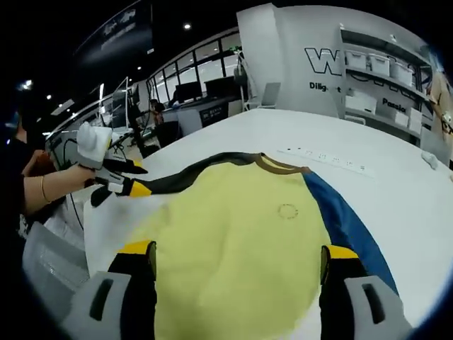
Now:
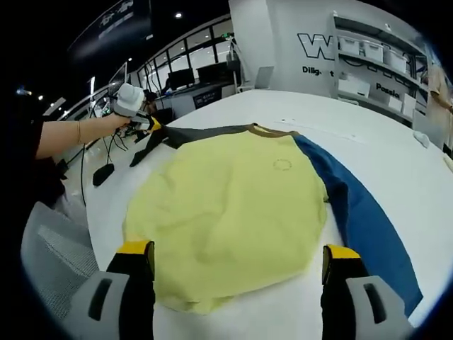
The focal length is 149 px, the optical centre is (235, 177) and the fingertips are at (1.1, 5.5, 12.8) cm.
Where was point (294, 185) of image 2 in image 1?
[297, 240]
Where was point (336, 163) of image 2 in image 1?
[347, 211]
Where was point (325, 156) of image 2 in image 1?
[336, 201]
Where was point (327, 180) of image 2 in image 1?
[333, 234]
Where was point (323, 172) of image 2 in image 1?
[330, 224]
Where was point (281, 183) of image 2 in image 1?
[284, 236]
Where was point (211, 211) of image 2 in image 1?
[210, 259]
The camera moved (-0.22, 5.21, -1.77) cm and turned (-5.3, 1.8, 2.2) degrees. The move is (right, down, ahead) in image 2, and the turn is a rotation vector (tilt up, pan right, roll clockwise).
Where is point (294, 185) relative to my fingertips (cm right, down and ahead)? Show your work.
Match in image 1: (297, 240)
Lens distortion: too large to triangulate
Estimated depth ≈ 21.9 cm
Right of the camera ≈ 9.2 cm
Down from the camera ≈ 1.4 cm
Offset = (right, down, depth) - fingertips = (9.2, 1.4, 21.9) - (1.1, 5.5, 12.8) = (8.1, -4.1, 9.1) cm
Between the fingers? no
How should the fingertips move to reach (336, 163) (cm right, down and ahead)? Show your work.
Match in image 1: (347, 211)
Lens distortion: too large to triangulate
Estimated depth ≈ 23.2 cm
Right of the camera ≈ 19.0 cm
Down from the camera ≈ -2.5 cm
Offset = (right, down, depth) - fingertips = (19.0, -2.5, 23.2) - (1.1, 5.5, 12.8) = (17.9, -8.0, 10.4) cm
Between the fingers? no
